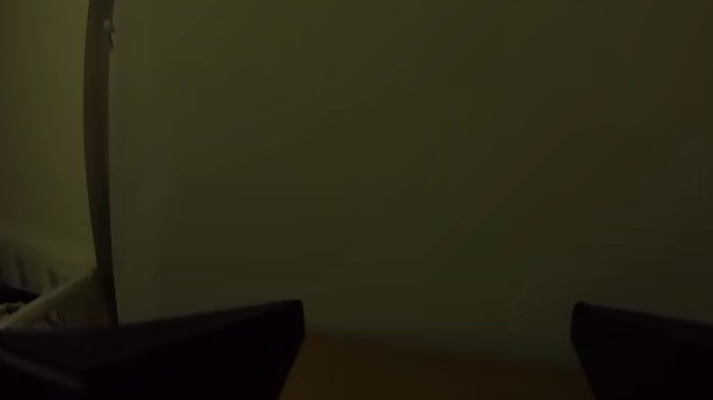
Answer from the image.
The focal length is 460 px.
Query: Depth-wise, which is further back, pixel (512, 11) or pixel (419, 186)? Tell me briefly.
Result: The farther one is pixel (419, 186).
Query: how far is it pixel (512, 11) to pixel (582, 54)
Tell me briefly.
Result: ~9.5 centimetres
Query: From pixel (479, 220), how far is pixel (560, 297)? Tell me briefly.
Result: Roughly 14.8 centimetres in a straight line.
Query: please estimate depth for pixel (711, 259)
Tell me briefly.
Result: 46.2 centimetres.
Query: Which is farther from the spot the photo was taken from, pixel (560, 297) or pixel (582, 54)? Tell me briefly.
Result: pixel (560, 297)
